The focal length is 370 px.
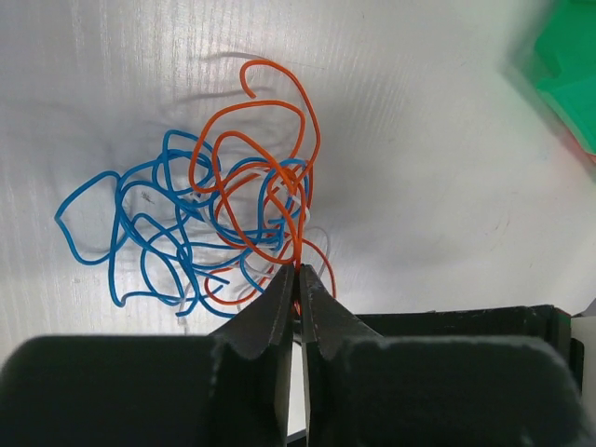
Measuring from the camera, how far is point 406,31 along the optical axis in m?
0.175

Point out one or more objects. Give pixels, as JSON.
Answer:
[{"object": "thin white strand", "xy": [328, 244]}]

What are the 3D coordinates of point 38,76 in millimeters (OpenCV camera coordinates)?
(-86, -50, 119)

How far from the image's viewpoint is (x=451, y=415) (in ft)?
0.095

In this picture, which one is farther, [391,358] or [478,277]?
[478,277]

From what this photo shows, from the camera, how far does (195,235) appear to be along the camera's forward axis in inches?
7.13

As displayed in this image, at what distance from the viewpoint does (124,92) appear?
0.133 m

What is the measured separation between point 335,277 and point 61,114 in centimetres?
18.4

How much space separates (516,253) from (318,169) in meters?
0.297

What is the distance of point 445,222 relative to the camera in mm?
286

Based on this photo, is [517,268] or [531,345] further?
[517,268]

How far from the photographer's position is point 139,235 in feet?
0.544

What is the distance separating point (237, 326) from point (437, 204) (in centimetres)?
22.0

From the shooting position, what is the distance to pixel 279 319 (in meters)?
0.088

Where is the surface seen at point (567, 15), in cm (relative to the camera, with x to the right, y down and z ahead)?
(15.4, -12.3, 20.8)

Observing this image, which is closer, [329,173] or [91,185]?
[91,185]

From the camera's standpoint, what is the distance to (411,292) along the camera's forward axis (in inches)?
12.66

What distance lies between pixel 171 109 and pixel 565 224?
1.457 ft
